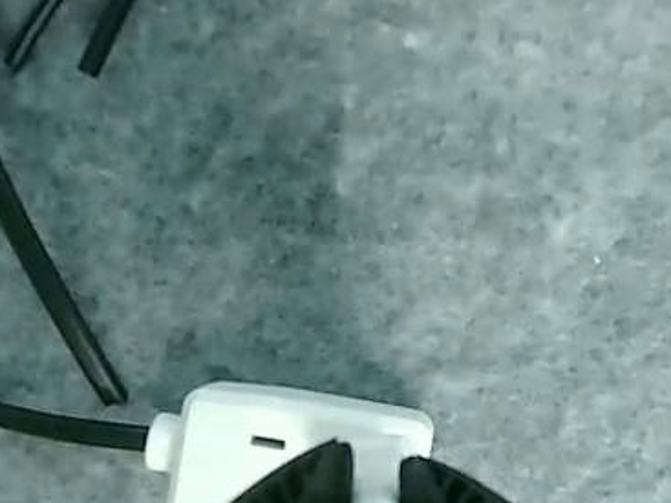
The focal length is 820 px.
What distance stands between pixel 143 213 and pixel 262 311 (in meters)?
0.032

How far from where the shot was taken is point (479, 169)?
166 millimetres

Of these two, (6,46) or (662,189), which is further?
(6,46)

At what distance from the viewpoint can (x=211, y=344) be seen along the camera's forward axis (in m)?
0.177

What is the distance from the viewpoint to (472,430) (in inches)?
6.63

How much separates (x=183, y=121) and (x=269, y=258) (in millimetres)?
33

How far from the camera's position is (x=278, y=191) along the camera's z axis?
17.3 cm

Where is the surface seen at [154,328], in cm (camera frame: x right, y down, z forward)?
(-3.8, 1.6, 17.9)

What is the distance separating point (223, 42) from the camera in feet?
0.572

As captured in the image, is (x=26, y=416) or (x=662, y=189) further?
(x=26, y=416)

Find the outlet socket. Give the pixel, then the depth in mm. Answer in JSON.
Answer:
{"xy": [273, 432], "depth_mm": 154}

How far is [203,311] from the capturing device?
177 millimetres

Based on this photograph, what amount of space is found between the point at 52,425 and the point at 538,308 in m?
0.105

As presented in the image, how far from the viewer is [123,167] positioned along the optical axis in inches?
7.04

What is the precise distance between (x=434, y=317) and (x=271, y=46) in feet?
0.208

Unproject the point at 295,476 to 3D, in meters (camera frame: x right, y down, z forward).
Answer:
(-0.006, 0.032, 0.117)

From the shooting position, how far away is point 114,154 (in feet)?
0.587
